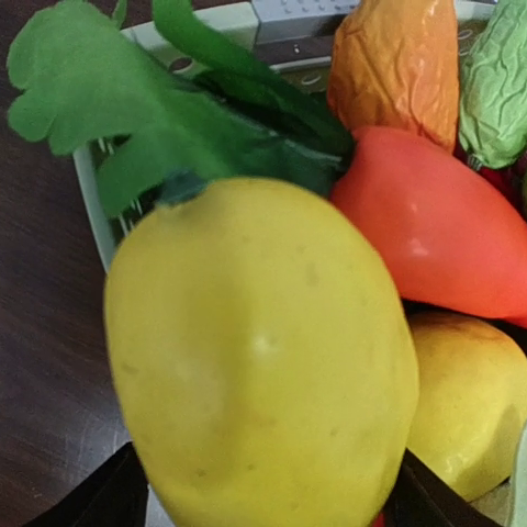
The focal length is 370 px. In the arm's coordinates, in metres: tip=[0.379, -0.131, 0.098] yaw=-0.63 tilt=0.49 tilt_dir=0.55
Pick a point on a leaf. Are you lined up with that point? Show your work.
Leaf: pixel (91, 82)
Spot straight below the gripper: (228, 382)
Offset right in the picture ≈ -0.040 m
Offset up in the picture ≈ 0.089 m
Picture right, in the arm's axes = (cos(yaw), sin(yaw)) = (cos(-0.63), sin(-0.63)) = (0.808, -0.589)
Picture up, in the arm's axes = (-sin(yaw), cos(yaw)) = (0.589, 0.808)
Move = offset right × picture right + offset up × picture up = -0.040 × (0.808, -0.589) + 0.089 × (0.589, 0.808) = (0.020, 0.095) m
New position = tip + move = (0.379, -0.131) + (0.020, 0.095) = (0.399, -0.036) m
Distance to move = √(0.020² + 0.095²) = 0.097 m
Lined up (within 0.02 m)? 0.097 ≥ 0.02, so no
